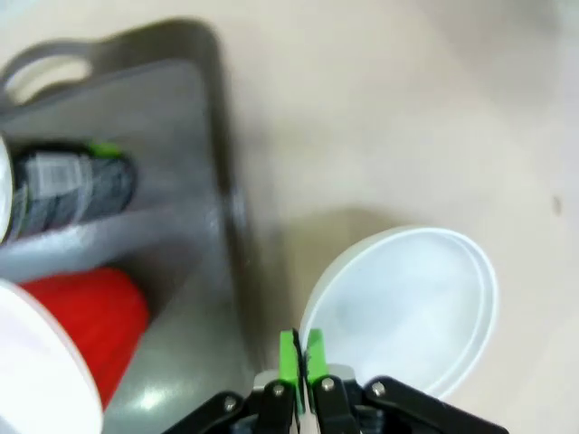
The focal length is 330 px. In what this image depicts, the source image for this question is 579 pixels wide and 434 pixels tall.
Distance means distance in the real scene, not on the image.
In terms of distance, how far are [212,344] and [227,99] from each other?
0.545 ft

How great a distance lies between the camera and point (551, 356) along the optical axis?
8.74 inches

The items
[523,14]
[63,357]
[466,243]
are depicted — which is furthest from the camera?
[523,14]

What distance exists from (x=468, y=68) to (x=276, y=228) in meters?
0.174

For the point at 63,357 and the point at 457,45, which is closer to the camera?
the point at 63,357

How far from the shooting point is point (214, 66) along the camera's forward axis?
175mm

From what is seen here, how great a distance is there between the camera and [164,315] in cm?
21.3

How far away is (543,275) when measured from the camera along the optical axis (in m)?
0.210

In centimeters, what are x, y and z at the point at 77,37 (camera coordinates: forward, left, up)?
(18.5, 16.2, 14.2)

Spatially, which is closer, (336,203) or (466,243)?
(466,243)

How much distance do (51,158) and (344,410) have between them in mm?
143

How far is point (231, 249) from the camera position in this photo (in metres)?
0.205

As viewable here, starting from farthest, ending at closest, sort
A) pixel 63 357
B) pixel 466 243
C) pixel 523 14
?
pixel 523 14 > pixel 466 243 > pixel 63 357

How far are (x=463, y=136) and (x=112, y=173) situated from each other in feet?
0.723

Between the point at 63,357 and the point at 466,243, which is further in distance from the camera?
the point at 466,243

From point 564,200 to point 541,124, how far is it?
6.5 centimetres

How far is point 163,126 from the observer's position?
193 millimetres

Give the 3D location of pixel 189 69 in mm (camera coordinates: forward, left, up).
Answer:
(187, 63, 97)

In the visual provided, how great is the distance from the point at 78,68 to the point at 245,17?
12.4cm

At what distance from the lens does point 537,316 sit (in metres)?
0.215

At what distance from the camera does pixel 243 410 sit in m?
0.086

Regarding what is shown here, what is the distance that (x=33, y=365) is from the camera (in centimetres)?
10.6

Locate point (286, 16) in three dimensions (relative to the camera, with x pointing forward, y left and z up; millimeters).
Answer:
(184, 2, 133)
